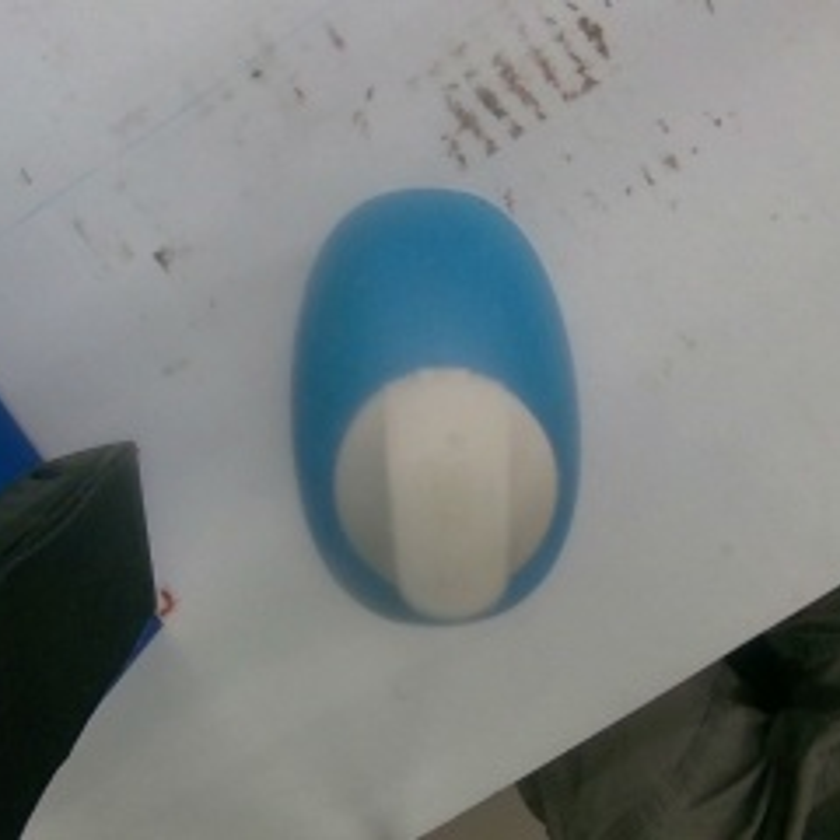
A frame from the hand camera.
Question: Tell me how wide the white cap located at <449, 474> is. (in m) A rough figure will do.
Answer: 0.03 metres

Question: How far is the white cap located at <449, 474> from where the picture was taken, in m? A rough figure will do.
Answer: 0.10 metres

